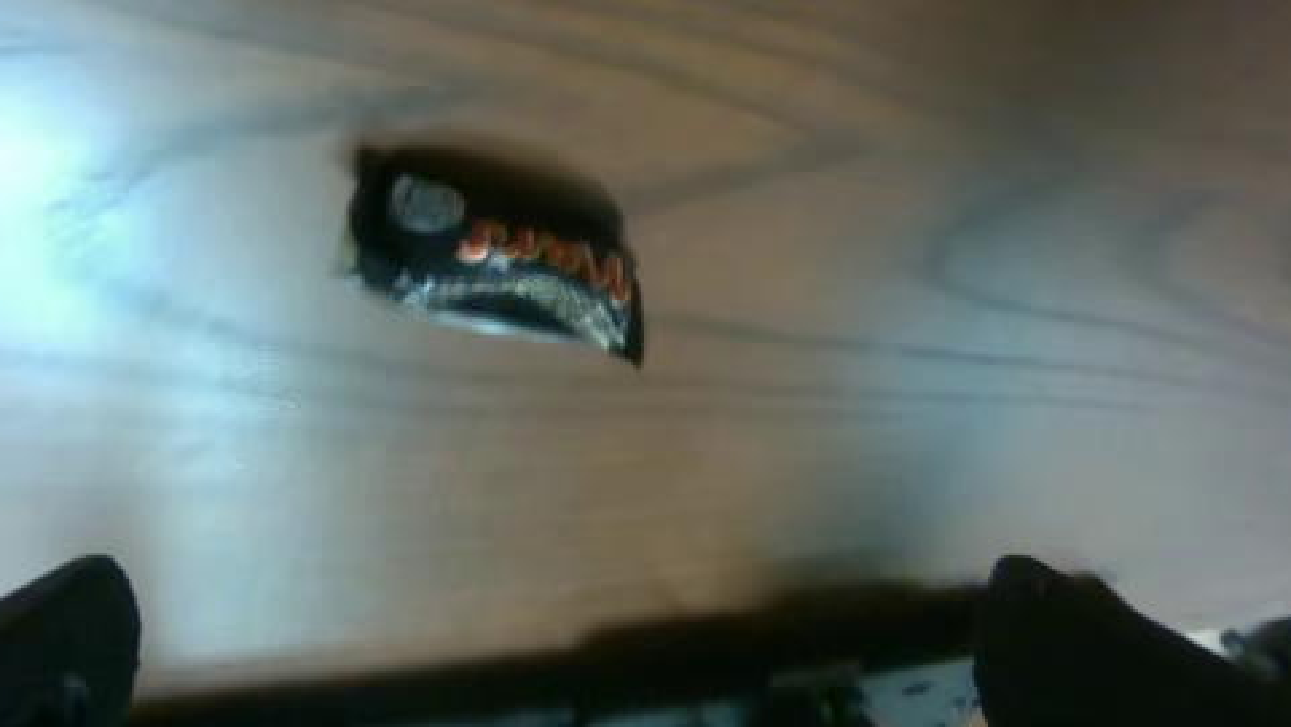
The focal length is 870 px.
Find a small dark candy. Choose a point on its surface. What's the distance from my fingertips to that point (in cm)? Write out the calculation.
Where the fingertips would meet: pixel (548, 627), depth ~ 9.5 cm
Small dark candy: pixel (489, 240), depth ~ 19.1 cm
Forward = object depth - fingertip depth = 19.1 - 9.5 = 9.6 cm
Right of the fingertips ~ -1.3 cm
Down from the fingertips ~ -5.0 cm
Distance = sqrt(forward**2 + right**2 + down**2) = sqrt(9.6**2 + (-1.3)**2 + (-5.0)**2) = 10.9 cm
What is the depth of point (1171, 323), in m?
0.334
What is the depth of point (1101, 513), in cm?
39.7
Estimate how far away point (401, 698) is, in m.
0.300
